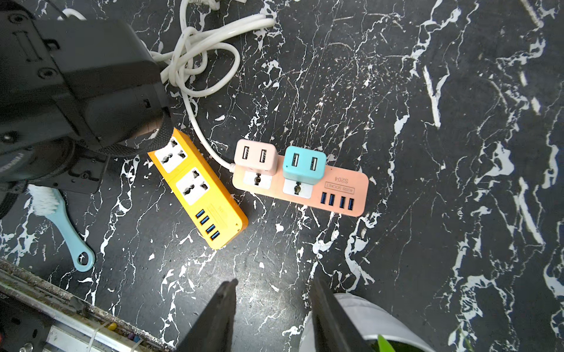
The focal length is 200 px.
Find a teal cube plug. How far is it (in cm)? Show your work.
Location: (304, 163)
Opposite edges: (283, 161), (324, 169)
Apparent size = √((324 - 283)² + (169 - 161)²) = 42 px
Physical size ≈ 4.0 cm
Distance from the camera = focal length × physical size / apparent size = 200 × 4.0 / 42 = 19.0 cm
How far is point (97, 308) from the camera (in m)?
0.277
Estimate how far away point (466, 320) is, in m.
0.231
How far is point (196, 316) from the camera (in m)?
0.260
